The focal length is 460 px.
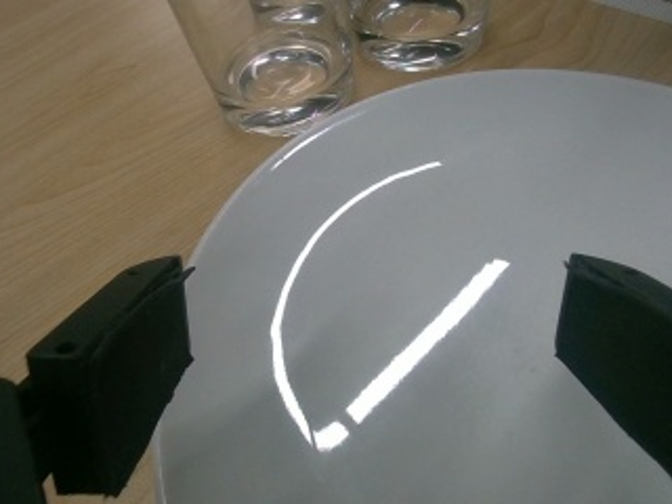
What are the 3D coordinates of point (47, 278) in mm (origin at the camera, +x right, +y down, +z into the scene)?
(-113, 10, 173)

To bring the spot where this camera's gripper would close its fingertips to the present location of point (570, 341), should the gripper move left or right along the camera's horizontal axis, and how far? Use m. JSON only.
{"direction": "right", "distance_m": 0.041}

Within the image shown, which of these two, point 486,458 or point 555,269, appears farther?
point 555,269

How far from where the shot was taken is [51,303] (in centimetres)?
16.7

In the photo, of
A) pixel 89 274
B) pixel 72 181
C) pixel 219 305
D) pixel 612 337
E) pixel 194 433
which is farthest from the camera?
pixel 72 181

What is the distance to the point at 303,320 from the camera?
140 mm

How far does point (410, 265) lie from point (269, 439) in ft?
0.221

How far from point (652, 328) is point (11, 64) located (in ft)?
1.105

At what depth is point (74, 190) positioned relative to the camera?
19.9 cm

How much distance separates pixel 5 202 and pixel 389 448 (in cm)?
19.7

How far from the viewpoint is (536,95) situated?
165mm

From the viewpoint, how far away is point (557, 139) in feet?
0.532

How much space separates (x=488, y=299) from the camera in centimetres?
13.8

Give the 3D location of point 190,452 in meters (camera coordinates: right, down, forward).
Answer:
(-0.036, 0.049, 0.110)

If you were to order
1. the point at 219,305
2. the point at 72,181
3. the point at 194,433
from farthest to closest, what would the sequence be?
the point at 72,181 > the point at 219,305 > the point at 194,433

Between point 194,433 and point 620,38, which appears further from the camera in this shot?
point 620,38

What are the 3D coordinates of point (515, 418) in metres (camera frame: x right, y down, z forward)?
(0.047, 0.043, 0.119)

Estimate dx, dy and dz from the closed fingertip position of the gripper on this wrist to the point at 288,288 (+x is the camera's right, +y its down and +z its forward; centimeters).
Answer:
(-2.3, 0.5, 3.3)

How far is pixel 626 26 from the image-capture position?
0.212 meters

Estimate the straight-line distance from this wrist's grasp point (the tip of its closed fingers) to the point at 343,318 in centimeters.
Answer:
3.1

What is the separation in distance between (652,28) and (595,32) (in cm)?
2.4

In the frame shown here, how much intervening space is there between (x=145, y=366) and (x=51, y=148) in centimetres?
19.1

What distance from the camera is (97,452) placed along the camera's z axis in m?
0.063

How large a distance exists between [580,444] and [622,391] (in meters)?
0.041

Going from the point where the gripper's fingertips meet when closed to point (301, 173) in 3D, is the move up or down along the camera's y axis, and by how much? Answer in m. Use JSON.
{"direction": "up", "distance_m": 0.034}

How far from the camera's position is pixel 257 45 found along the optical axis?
0.535ft

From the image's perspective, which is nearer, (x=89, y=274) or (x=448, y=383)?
(x=448, y=383)
